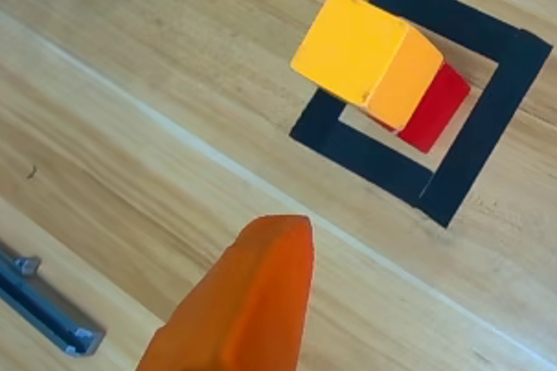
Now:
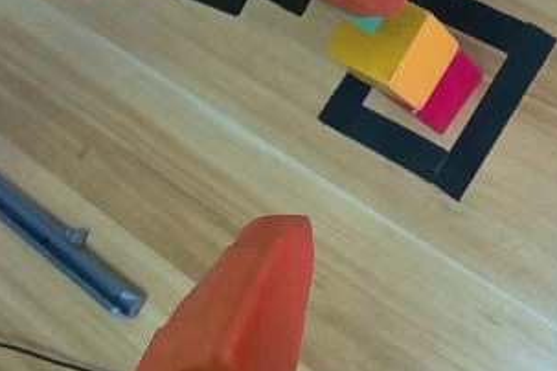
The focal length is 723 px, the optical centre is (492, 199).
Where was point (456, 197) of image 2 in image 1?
[444, 223]
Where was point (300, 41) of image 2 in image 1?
[269, 49]
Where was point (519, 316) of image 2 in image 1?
[514, 357]
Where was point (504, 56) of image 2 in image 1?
[494, 65]
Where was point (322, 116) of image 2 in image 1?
[294, 133]
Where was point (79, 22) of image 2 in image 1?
[27, 28]
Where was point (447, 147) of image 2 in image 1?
[433, 168]
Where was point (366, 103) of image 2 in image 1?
[343, 119]
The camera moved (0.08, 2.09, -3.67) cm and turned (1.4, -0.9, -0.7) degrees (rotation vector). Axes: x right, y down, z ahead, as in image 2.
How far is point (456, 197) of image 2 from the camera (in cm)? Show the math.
Same point in image 1: (444, 223)
Lens distortion: small
Without the rotation = (444, 223) rotated by (-1.4, 0.9, 0.7) degrees = (455, 240)
Shift in y = 240 - 197 = 43 px
Pixels from centre = 240 - 199 = 41 px
Depth = (focal length * move down - pixels from centre * move ahead) / shift = (723 * 2.09 - 41 * (-3.67)) / 43 = (1511.07 - (-150.47)) / 43 = 1661.54 / 43 = 38.6 cm
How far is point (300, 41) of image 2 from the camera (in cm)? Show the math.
Same point in image 1: (269, 49)
Lens distortion: small
Without the rotation = (269, 49) rotated by (-1.4, 0.9, 0.7) degrees = (284, 65)
Shift in y = 65 - 41 = 24 px
Pixels from centre = 65 - 199 = -134 px
Depth = (focal length * move down - pixels from centre * move ahead) / shift = (723 * 2.09 - (-134) * (-3.67)) / 24 = (1511.07 - 491.78) / 24 = 1019.29 / 24 = 42.5 cm
